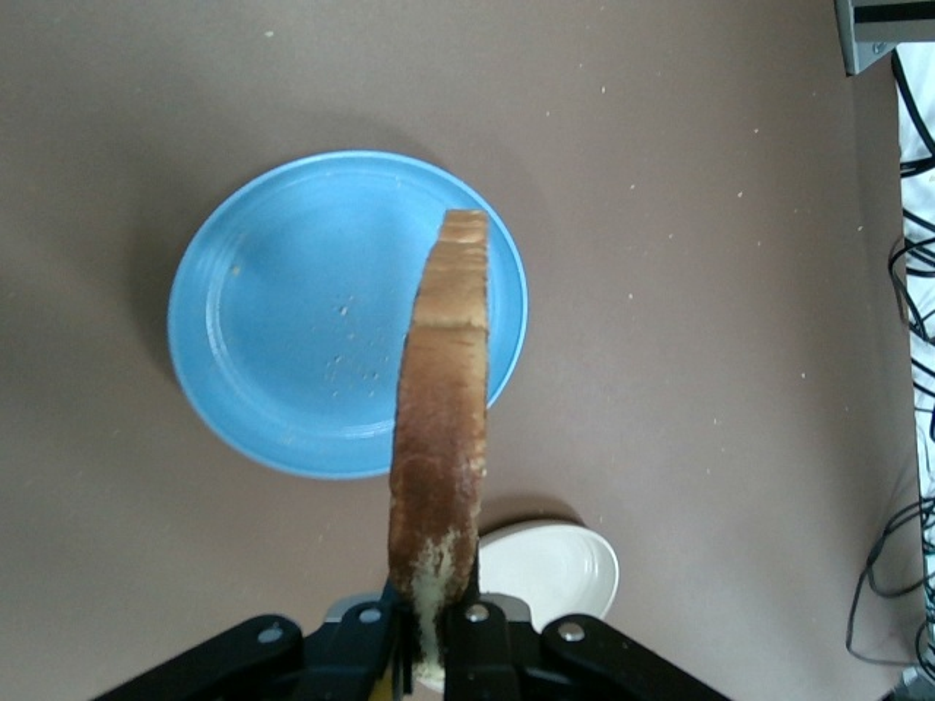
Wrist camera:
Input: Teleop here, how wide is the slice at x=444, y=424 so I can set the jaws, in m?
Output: 0.02 metres
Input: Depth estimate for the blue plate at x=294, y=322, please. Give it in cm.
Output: 32 centimetres
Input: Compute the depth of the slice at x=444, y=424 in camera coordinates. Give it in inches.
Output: 4 inches
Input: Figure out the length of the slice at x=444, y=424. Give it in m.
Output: 0.12 metres
